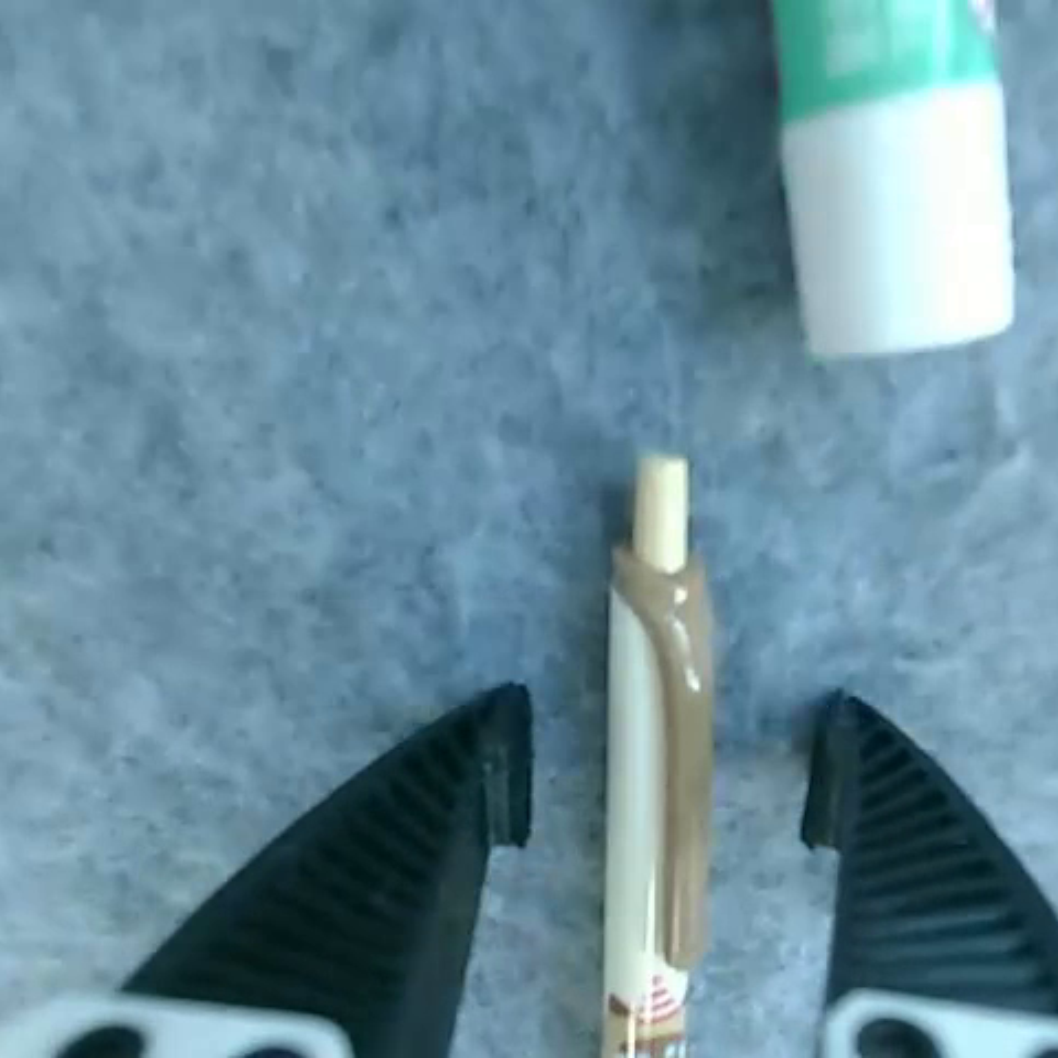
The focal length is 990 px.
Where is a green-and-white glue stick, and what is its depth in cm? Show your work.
Location: (893, 177)
Endpoints: (783, 180), (1007, 165)
Size in the image = sqrt((1007 - 783)**2 + (180 - 165)**2) = 225 px
Physical size ~ 2.0 cm
Depth = focal length * physical size / size in the image = 990 * 2.0 / 225 = 8.8 cm
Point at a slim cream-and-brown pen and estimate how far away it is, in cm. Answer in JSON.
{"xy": [657, 662], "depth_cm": 11.4}
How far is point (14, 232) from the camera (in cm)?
10.7
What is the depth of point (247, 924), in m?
0.085
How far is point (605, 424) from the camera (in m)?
0.112
